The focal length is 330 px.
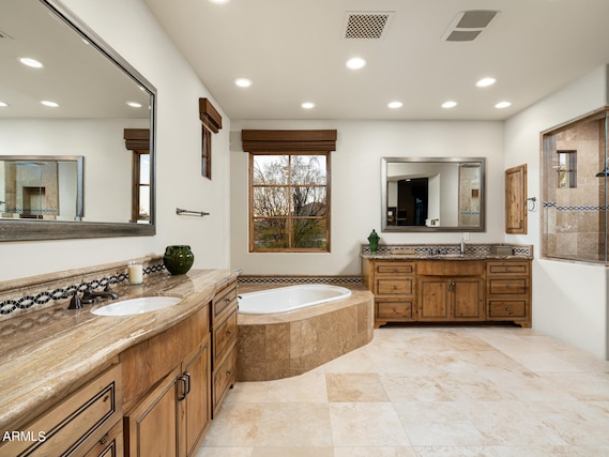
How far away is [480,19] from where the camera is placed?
7.49 ft

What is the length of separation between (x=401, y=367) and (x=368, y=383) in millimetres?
448

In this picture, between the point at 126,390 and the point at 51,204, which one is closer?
the point at 126,390

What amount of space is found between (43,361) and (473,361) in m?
3.17

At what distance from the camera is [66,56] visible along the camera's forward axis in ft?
4.91

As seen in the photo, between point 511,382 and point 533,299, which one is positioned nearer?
point 511,382

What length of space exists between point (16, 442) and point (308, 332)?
227 cm

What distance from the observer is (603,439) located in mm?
1831

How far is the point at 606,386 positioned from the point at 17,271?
3.70 metres

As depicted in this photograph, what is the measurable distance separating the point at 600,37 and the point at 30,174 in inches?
149

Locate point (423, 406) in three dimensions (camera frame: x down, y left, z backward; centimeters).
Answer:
(119, -80, -220)

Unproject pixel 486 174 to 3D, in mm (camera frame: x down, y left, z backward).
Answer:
(-737, -2505, -4485)

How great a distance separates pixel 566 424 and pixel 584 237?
2526 millimetres

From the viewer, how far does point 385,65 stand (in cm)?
296

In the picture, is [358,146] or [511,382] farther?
[358,146]

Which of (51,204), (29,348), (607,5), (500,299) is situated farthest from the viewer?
(500,299)

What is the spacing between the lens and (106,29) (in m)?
1.76

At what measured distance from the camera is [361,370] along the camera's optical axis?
278 cm

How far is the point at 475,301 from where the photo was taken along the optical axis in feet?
13.0

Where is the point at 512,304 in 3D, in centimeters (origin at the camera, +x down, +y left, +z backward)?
(92, -253, -396)

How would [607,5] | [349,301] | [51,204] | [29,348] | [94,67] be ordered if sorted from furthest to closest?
[349,301] > [607,5] > [94,67] > [51,204] > [29,348]

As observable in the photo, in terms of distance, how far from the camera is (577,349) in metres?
3.20

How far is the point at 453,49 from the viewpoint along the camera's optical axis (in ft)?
8.81
